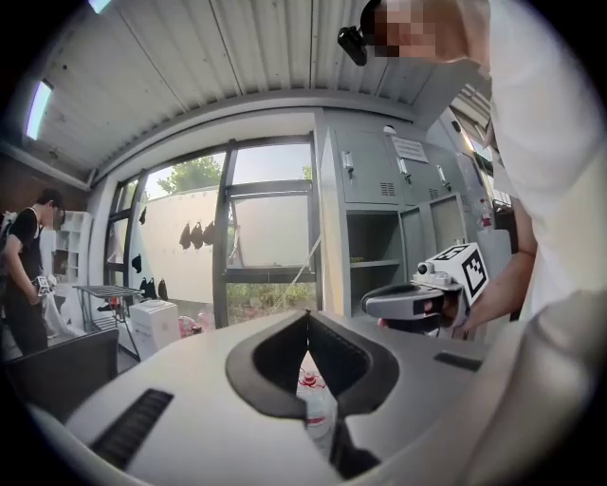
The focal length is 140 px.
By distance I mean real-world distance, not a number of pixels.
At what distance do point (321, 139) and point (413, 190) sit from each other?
0.904 metres

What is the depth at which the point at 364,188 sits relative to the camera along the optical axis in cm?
56.2

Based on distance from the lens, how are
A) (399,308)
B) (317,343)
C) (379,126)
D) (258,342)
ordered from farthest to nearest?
(379,126) > (399,308) > (317,343) > (258,342)

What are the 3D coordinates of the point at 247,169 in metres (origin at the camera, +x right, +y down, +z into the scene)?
(-0.637, -0.784, 1.395)

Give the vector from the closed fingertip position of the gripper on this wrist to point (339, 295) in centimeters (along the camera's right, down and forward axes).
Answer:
(12.8, 16.9, 45.4)

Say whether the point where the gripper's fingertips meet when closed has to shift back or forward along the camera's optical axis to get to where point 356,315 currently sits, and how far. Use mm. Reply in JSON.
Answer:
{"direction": "forward", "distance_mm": 402}

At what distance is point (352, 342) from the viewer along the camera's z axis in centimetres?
6.2

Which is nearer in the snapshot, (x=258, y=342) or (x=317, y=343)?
(x=258, y=342)

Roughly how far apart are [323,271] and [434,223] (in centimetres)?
73.9

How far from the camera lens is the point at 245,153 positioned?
1425 mm

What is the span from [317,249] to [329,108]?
1449mm

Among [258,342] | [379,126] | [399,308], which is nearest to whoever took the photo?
[258,342]

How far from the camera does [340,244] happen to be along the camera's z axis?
0.529 meters

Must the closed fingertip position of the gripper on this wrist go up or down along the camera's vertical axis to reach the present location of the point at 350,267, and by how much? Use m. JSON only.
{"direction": "down", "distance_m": 0.050}

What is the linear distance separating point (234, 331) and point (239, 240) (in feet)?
4.566

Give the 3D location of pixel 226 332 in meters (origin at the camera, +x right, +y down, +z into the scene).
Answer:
(-0.045, 0.051, 0.066)

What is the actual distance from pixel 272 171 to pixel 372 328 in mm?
1579

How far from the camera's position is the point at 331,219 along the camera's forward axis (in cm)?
68.8

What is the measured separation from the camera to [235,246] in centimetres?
131.0

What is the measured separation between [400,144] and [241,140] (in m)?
1.648

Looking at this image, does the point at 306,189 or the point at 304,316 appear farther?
the point at 306,189

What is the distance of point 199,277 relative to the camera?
1.226 m

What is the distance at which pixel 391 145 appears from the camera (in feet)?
1.967

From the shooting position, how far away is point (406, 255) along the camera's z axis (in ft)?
1.716

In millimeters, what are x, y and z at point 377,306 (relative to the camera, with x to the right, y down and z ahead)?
(97, 88, 175)

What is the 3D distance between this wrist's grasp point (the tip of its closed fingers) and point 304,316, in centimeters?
1.4

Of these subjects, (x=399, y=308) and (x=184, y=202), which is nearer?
(x=399, y=308)
